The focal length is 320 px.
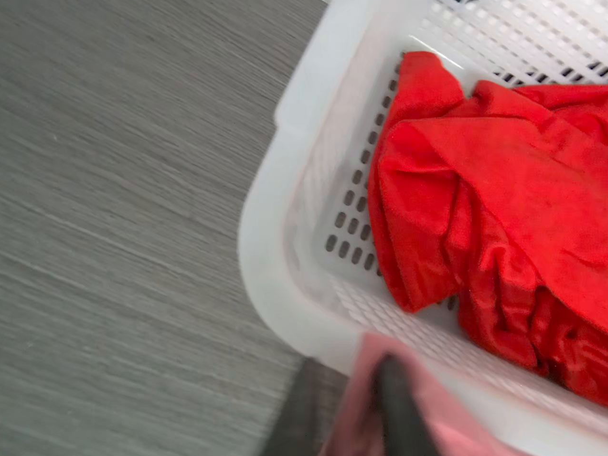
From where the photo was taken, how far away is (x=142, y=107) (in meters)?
0.211

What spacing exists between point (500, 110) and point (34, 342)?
1.009 feet

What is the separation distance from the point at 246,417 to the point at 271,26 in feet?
0.803

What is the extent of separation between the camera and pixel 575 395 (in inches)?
7.90

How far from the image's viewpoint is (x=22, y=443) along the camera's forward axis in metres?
0.179

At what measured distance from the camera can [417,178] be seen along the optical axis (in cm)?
20.4

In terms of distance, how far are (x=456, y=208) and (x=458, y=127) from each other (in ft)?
0.170

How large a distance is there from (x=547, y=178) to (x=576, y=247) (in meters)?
0.046

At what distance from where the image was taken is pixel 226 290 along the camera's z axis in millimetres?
204

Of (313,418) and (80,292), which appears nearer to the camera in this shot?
(313,418)

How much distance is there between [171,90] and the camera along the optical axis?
0.216 metres

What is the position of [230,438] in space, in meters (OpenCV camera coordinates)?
(-0.038, 0.106, 0.193)

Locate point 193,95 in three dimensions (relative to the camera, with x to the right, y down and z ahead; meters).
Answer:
(-0.072, -0.083, 0.218)

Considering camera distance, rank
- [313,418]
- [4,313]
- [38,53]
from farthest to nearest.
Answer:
[38,53]
[4,313]
[313,418]

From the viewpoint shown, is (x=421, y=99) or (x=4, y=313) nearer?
(x=4, y=313)

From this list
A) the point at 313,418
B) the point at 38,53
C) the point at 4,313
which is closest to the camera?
the point at 313,418

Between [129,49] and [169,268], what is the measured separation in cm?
13.5

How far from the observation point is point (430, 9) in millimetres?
222

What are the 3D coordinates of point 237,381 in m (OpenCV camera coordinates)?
(-0.035, 0.081, 0.198)

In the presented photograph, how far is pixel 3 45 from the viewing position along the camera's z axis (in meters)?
0.202

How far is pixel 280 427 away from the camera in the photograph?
7.2 centimetres

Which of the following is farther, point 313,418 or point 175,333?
point 175,333

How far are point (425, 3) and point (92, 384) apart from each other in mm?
307
